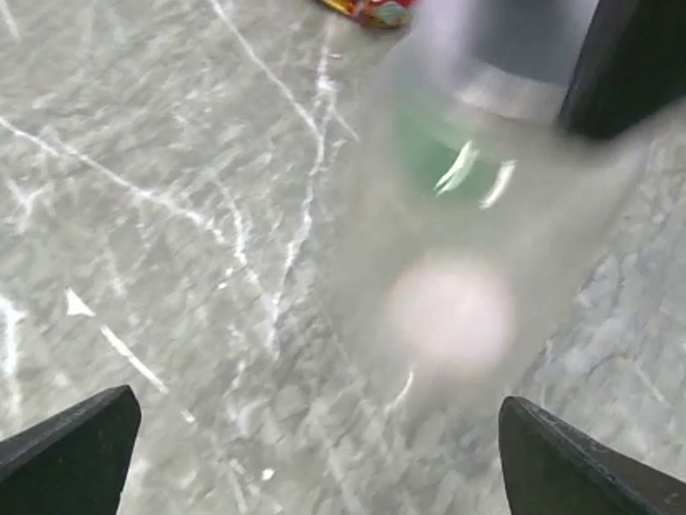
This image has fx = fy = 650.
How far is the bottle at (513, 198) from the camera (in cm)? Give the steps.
Real span ~ 6.6 cm
Edge pixels: (358, 153), (611, 227)
Span in pixels = sqrt((611 - 358)**2 + (227 - 153)**2) = 264 px
Distance = focal length * real span / span in pixels = 650 * 6.6 / 264 = 16.2 cm
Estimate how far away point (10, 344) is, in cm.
38.7
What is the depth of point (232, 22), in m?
0.50
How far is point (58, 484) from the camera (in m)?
0.11
